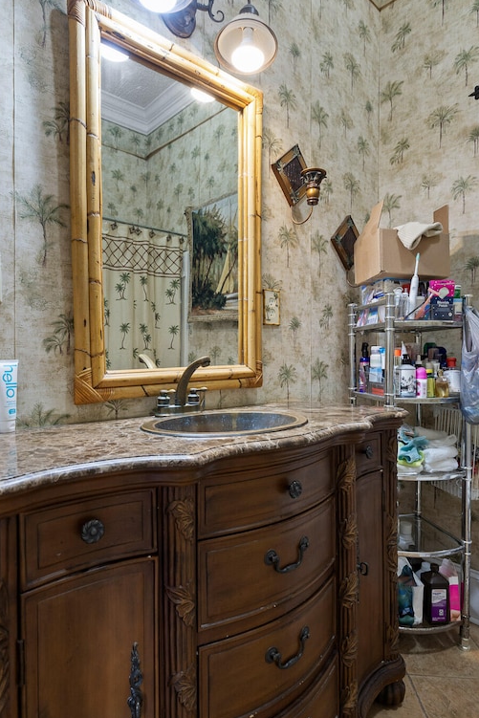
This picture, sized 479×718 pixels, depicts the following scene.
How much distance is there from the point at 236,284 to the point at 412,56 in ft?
5.35

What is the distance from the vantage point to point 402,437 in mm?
1823

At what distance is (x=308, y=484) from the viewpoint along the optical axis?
1003 mm

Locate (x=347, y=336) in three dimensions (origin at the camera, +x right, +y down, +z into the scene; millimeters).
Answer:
(534, -112, 2062)

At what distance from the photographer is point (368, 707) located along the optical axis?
125 centimetres

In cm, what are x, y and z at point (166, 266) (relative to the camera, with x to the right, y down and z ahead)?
(-24, -30, 138)

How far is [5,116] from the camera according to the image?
1.03 m

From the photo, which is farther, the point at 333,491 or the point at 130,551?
the point at 333,491

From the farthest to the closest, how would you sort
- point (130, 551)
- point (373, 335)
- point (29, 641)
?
point (373, 335), point (130, 551), point (29, 641)

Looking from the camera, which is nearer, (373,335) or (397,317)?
(397,317)

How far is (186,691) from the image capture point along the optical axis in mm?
772

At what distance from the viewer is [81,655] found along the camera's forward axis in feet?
2.27

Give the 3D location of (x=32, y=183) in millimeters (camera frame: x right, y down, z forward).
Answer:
(-529, -451, 1085)

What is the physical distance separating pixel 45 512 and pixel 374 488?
3.33 ft

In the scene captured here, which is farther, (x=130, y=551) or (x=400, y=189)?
(x=400, y=189)

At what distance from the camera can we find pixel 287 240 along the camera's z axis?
1754 mm

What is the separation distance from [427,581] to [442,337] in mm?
1099

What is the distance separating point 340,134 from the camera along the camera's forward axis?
2020 mm

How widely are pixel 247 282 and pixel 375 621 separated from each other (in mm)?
1232

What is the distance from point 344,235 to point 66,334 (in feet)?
4.62

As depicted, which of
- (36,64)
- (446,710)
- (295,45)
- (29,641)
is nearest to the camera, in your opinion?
(29,641)

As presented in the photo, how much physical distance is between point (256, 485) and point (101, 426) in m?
0.46

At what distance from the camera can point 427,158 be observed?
2.08 meters
